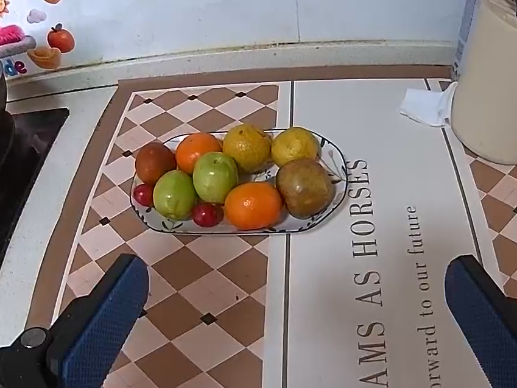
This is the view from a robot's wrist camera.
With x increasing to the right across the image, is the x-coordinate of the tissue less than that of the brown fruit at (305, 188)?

no

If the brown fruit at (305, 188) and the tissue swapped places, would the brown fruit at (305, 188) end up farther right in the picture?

yes

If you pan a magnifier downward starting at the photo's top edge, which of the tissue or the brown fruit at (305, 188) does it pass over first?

the tissue

